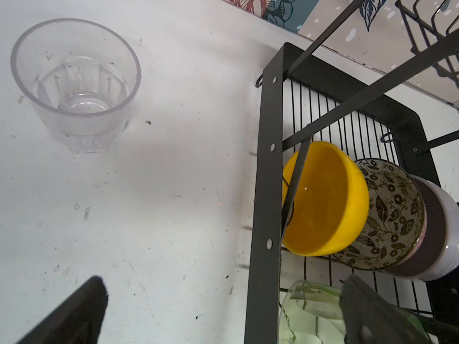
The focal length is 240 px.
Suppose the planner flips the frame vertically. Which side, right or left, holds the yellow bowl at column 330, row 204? right
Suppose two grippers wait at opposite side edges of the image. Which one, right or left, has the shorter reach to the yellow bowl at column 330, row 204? right
